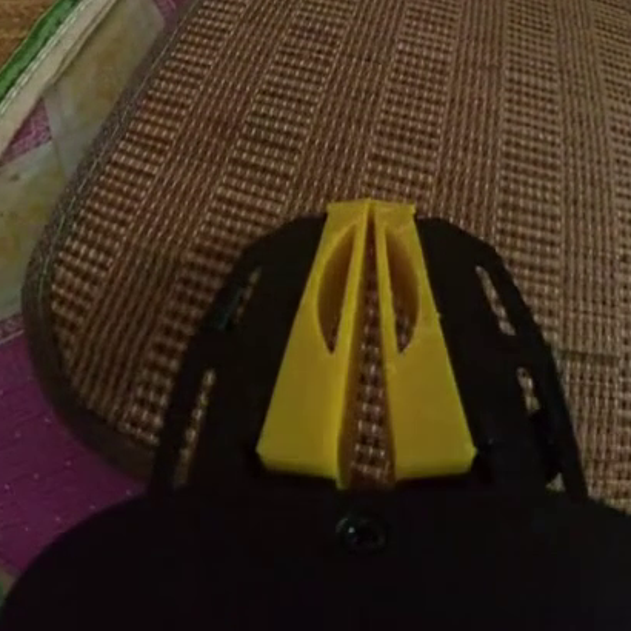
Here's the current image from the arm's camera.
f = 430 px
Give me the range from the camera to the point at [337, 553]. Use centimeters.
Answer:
5.4 centimeters.
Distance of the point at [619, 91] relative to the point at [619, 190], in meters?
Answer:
Roughly 0.085 meters.
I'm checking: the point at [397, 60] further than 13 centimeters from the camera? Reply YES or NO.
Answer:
YES.
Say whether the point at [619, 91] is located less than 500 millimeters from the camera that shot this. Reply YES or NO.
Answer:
YES.
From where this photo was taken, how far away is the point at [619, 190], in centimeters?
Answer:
I'd estimate 20.8 centimeters.
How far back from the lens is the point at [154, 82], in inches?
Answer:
Roughly 9.5 inches.
